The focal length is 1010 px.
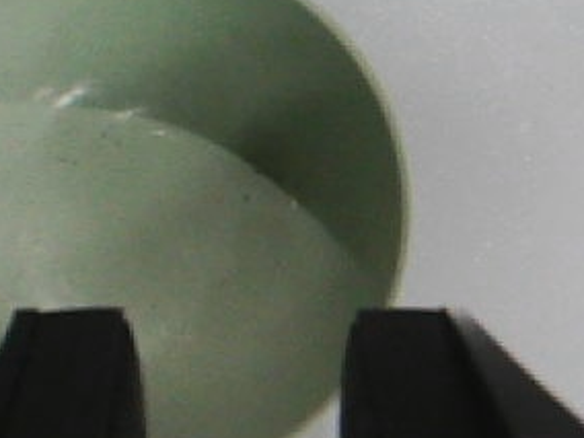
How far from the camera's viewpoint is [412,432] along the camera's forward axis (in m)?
0.094

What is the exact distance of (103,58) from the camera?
0.263 m

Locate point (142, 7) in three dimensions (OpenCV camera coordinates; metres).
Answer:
(-0.037, -0.053, 0.247)

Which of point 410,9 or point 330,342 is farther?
point 410,9

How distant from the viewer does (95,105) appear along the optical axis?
276 mm

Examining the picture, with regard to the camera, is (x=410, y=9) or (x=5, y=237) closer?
(x=5, y=237)

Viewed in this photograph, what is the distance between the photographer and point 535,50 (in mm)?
305

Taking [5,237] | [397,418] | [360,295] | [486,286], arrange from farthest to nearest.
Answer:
[486,286]
[5,237]
[360,295]
[397,418]

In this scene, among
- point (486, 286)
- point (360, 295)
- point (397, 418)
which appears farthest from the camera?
point (486, 286)

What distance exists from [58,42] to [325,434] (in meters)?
0.130

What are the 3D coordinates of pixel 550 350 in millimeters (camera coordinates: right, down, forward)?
(72, 36, 296)

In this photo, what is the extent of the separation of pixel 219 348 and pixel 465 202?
8.4 centimetres

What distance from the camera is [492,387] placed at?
96 millimetres

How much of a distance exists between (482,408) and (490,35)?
0.225 metres

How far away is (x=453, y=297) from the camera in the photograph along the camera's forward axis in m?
0.296

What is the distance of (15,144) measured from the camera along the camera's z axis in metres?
0.268

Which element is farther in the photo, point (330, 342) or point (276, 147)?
point (276, 147)

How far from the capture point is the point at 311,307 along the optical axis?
0.850 feet

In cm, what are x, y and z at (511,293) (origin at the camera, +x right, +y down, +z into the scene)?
(6.2, 2.0, 29.7)

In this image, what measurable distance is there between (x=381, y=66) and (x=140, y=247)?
89 mm

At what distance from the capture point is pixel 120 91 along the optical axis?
0.274 metres

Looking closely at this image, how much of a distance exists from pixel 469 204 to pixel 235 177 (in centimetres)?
6.9
